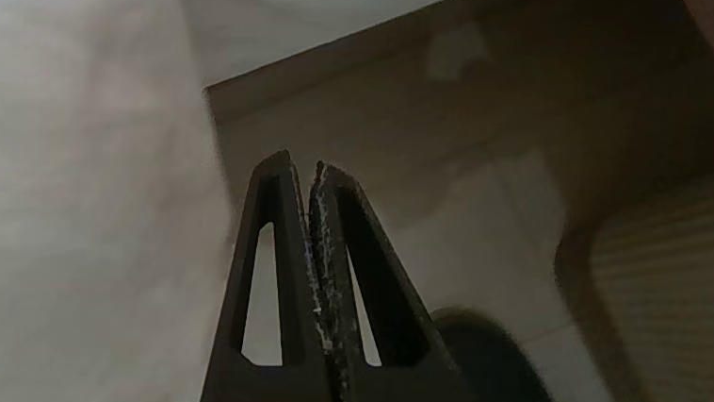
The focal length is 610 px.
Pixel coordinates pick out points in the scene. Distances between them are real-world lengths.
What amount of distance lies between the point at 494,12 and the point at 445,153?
0.531 feet

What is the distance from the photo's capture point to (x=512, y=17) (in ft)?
2.270

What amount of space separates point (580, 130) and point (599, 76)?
6.2 cm

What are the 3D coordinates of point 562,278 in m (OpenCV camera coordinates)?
(0.208, 0.081, 0.666)

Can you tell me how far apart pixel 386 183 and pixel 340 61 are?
14.1 centimetres

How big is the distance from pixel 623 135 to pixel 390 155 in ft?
0.797

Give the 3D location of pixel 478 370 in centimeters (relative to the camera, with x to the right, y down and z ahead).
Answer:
(12.2, 17.4, 64.9)

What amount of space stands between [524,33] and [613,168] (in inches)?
6.72

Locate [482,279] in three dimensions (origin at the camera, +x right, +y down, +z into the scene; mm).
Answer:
(129, 84, 671)

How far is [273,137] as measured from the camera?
0.661 m

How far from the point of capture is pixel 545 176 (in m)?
0.680

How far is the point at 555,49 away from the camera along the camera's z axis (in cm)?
69.4

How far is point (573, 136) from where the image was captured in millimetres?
686

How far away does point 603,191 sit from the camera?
682mm

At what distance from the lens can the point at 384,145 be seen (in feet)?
2.209

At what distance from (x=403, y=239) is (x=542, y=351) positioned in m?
0.182

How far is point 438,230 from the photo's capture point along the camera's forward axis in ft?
2.207

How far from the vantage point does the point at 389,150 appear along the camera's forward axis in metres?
0.674
